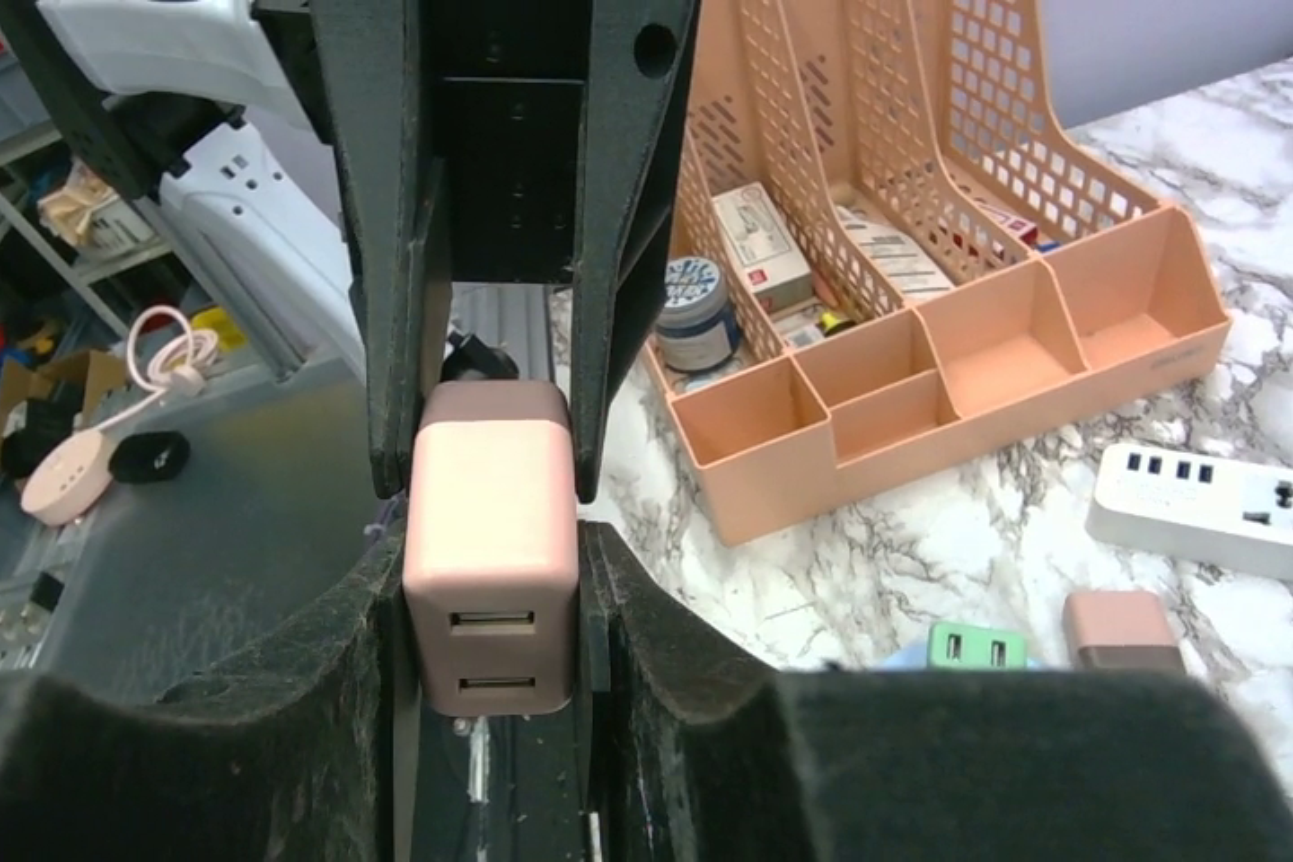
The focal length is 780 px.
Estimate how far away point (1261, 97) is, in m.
0.615
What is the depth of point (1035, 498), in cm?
46.8
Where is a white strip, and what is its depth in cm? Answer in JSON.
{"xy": [1193, 505], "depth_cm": 40.3}
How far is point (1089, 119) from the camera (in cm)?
69.8
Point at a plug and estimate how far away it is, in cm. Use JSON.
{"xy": [489, 541], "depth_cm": 10.9}
